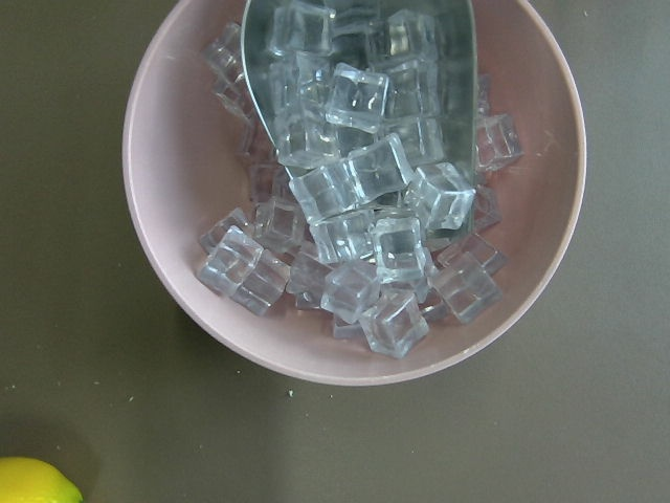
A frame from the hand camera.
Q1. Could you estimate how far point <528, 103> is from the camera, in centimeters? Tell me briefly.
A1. Along the camera's viewing axis, point <528, 103> is 24.0 centimeters out.

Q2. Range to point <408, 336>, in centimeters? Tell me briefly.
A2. In camera coordinates, point <408, 336> has a depth of 23.0 centimeters.

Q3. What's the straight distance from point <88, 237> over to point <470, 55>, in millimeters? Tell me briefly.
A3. The distance separating point <88, 237> and point <470, 55> is roughly 247 millimeters.

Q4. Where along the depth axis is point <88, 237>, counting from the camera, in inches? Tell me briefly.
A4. Seen from the camera, point <88, 237> lies at a depth of 12.0 inches.

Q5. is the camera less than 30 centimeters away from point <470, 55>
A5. yes

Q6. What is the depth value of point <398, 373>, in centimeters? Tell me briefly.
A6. The camera sees point <398, 373> at a depth of 21.2 centimeters.

